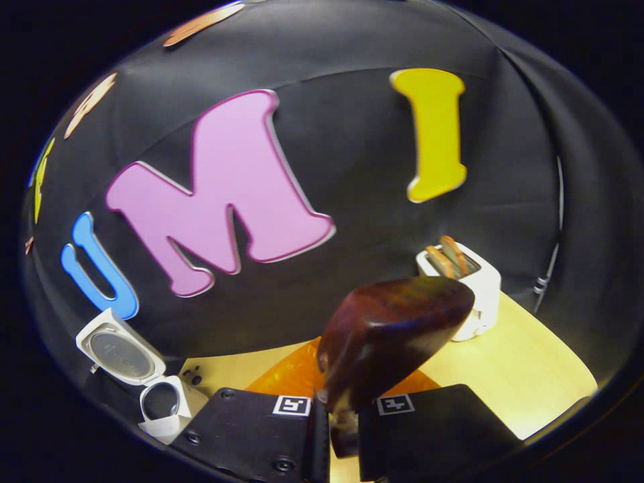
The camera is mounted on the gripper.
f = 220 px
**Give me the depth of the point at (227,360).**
around 56.2 centimetres

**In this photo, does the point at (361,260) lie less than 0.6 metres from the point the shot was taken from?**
yes

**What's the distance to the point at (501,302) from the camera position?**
around 37.2 centimetres

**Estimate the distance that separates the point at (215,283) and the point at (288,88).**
around 39.9 centimetres

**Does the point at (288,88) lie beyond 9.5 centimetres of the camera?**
yes

